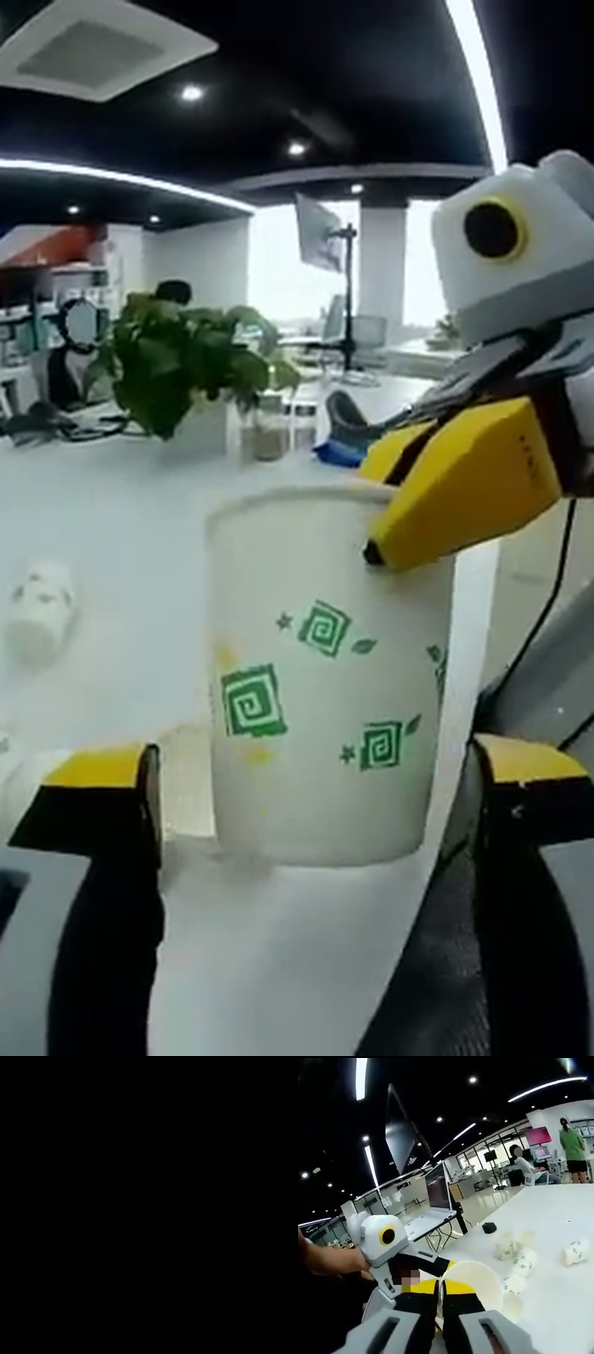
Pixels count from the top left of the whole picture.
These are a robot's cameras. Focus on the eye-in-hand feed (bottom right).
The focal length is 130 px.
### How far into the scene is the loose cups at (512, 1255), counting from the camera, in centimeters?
37.1 centimeters

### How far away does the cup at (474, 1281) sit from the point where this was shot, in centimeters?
11.9 centimeters

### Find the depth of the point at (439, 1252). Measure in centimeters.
62.0 centimeters

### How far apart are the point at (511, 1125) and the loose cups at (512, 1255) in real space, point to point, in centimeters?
574.4 centimeters

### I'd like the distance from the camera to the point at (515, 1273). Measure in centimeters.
24.0 centimeters

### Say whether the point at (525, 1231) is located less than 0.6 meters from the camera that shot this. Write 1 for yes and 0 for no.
1

